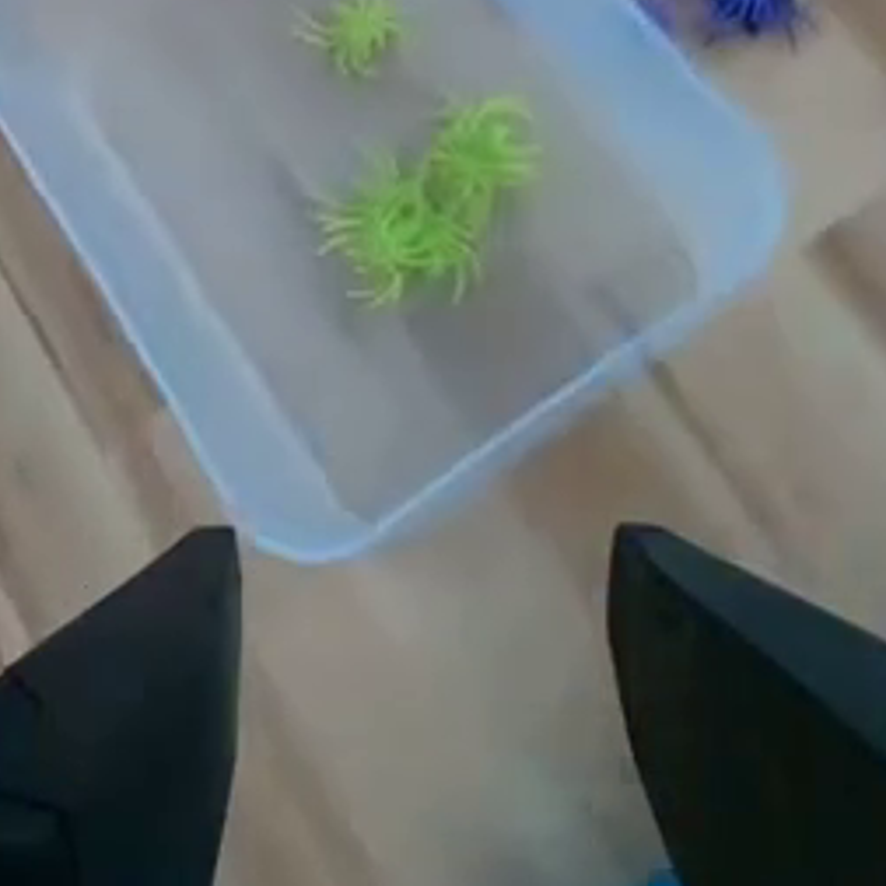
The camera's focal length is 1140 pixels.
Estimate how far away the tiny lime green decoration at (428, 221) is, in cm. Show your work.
True size: about 5.7 cm
Opposite edges: (356, 272), (534, 147)
Size in pixels = sqrt((534 - 356)^2 + (272 - 147)^2) = 218 px
Distance = focal length * true size / size in pixels = 1140 * 5.7 / 218 = 29.8 cm
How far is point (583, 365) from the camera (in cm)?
28.3
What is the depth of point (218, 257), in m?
0.316
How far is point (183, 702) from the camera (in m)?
0.079
